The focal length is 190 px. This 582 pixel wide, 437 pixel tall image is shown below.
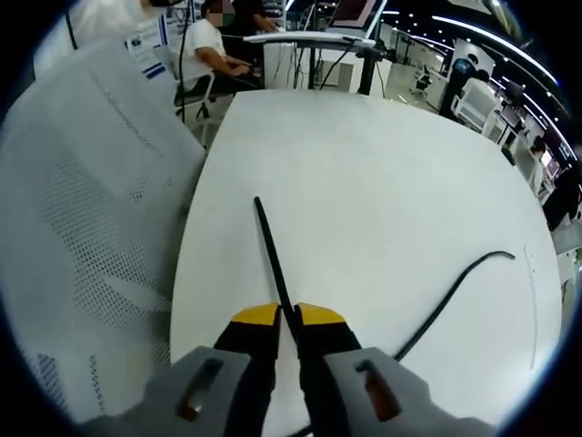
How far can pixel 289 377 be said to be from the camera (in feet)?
0.330

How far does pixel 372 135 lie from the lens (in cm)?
26.3

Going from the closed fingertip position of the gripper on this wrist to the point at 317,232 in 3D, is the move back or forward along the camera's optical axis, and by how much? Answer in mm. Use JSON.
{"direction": "forward", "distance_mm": 41}

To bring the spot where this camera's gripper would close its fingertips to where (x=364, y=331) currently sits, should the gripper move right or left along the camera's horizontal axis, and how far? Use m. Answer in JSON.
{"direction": "right", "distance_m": 0.051}

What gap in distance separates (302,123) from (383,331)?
11.28 inches

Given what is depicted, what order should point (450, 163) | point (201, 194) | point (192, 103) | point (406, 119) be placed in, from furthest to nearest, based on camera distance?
1. point (192, 103)
2. point (406, 119)
3. point (450, 163)
4. point (201, 194)

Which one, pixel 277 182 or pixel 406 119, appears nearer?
pixel 277 182

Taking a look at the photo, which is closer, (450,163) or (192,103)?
(450,163)

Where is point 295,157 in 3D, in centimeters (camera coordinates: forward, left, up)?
(22.1, -0.4, 7.4)

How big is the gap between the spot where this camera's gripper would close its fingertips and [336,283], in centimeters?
3.6

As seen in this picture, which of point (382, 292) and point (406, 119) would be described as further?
point (406, 119)

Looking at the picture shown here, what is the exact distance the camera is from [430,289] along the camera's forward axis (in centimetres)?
13.4

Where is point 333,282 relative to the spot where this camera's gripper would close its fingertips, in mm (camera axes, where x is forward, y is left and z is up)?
(16, -28, 13)

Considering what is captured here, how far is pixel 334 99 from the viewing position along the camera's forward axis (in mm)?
337

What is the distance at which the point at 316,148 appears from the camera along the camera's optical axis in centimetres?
23.3

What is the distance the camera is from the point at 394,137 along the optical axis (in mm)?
268

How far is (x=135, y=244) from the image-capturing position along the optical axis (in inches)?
5.23

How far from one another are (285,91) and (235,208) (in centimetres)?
33.1

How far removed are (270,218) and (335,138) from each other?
0.157 m

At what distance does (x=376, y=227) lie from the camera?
0.170m

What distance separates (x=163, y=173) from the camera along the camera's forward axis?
17.2 centimetres

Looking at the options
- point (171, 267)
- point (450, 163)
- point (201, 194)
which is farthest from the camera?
point (450, 163)

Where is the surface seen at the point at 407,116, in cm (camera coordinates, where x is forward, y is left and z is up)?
(32.9, -26.3, 23.3)

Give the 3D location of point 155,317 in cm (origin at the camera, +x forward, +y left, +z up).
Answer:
(13.2, 13.0, -9.4)

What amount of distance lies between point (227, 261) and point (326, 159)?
0.523ft

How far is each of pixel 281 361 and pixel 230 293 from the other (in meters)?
0.065

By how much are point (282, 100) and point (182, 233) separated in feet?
0.992
